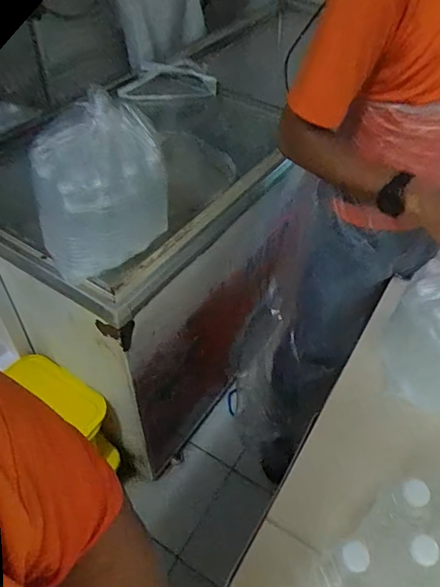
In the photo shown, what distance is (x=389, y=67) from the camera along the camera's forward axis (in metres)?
0.684

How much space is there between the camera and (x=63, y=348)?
115.2cm

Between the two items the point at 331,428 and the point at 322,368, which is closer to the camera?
the point at 331,428

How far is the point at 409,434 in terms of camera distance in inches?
31.69

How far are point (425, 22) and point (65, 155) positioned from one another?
0.609 metres

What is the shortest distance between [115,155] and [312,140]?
0.368 metres

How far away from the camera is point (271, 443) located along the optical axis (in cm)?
152.5

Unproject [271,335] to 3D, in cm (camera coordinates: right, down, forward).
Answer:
(15.9, 13.0, 141.1)

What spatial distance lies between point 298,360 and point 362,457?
1.708ft

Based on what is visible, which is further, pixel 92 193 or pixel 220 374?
pixel 220 374

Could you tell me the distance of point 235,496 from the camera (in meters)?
1.524

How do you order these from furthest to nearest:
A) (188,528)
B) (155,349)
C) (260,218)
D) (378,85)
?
(188,528), (260,218), (155,349), (378,85)

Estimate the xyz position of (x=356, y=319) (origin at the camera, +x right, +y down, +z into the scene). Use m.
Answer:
(0.326, 0.062, 1.098)

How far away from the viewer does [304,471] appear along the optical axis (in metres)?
0.867

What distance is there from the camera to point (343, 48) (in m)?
0.654

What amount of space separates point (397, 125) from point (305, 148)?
0.156m

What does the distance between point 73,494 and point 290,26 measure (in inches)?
81.31

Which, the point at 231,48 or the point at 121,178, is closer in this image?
the point at 121,178

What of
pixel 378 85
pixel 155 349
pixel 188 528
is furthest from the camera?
pixel 188 528

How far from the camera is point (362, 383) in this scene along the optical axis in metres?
0.815

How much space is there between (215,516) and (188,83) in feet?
4.846

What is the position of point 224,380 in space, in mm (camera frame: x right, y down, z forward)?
(15, 300, 1578)

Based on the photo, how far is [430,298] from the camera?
0.734 m
